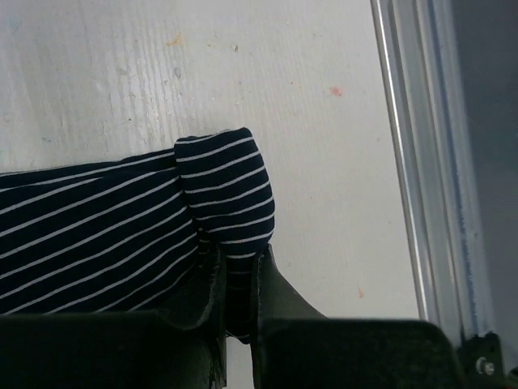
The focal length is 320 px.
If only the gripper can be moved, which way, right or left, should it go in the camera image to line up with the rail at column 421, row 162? right
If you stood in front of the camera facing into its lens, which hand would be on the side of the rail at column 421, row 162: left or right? left
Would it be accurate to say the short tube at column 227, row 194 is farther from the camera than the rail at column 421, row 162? no
